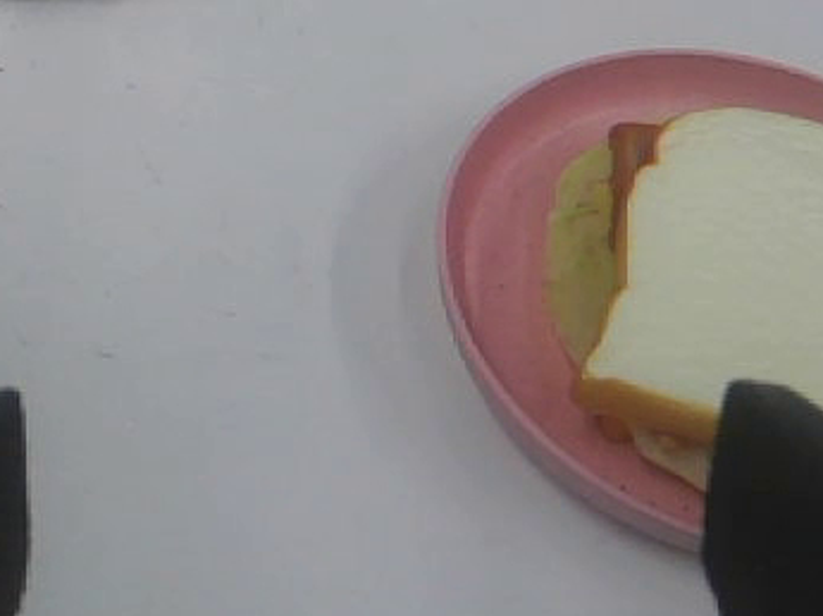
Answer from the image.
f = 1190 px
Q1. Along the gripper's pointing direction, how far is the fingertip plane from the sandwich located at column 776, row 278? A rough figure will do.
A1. 24cm.

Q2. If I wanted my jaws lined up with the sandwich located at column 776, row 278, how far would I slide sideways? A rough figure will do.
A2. Right 14cm.

